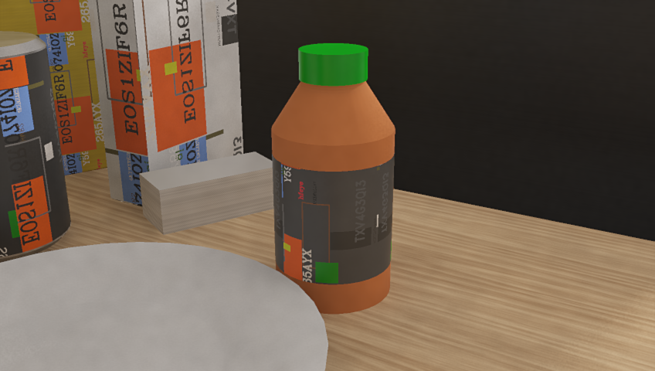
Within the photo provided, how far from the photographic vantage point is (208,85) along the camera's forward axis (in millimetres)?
460

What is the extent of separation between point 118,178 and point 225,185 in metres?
0.08

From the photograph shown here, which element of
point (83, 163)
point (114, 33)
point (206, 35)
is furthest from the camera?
point (83, 163)

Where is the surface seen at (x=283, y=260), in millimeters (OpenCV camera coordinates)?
(-20, 34, 326)

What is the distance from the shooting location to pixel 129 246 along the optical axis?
1.168 feet

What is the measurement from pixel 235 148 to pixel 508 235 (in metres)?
0.20

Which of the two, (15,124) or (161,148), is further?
(161,148)

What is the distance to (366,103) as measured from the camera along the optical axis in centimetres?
30.4

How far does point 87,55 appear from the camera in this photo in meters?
0.48

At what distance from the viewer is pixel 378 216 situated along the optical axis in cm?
31.4

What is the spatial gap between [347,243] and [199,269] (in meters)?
0.08

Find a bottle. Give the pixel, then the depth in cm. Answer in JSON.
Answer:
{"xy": [334, 182], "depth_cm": 30.0}

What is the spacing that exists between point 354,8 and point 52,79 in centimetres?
31.0

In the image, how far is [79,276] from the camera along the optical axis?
33.5 centimetres

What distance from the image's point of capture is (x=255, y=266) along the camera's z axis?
336mm

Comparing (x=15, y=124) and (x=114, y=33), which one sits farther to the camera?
(x=114, y=33)

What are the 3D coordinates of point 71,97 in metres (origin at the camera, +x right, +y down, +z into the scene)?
(-0.174, -0.060, 0.484)

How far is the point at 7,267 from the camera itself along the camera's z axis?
0.34 metres
